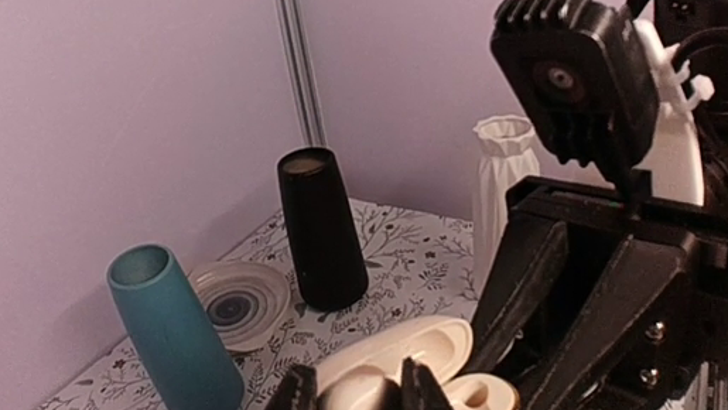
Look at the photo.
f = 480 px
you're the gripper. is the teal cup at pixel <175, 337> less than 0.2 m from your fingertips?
No
